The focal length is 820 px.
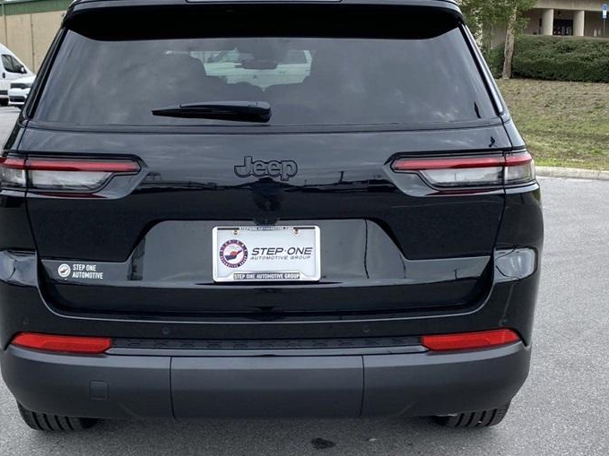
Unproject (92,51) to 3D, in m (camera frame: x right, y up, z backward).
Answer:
(-0.73, 0.61, -2.80)

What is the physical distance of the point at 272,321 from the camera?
2.67 meters

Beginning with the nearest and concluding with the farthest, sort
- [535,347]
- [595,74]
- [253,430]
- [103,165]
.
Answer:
[103,165] → [253,430] → [535,347] → [595,74]

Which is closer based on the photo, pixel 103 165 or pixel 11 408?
pixel 103 165

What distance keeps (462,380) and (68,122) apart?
1.56m

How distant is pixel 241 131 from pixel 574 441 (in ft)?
6.86

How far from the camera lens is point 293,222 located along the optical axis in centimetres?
263

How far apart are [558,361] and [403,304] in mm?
2250

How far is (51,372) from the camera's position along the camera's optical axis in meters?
2.68

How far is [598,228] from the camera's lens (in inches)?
324

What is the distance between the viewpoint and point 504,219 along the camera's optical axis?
2748 mm

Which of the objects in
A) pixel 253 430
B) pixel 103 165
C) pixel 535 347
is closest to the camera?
pixel 103 165

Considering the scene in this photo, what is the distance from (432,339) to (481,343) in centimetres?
18

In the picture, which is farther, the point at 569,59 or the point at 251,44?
the point at 569,59

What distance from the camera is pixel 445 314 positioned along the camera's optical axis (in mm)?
2723

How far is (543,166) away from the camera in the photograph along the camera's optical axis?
12073 millimetres

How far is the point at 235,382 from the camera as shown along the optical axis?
261 centimetres

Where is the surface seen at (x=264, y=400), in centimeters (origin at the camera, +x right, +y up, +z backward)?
(-13, -55, -263)

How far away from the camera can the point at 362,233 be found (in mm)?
2667

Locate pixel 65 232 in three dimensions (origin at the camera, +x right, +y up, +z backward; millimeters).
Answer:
(-779, -15, -2636)

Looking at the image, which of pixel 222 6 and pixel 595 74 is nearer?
pixel 222 6

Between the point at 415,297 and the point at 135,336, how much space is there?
0.92 m

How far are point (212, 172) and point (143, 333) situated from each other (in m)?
0.58
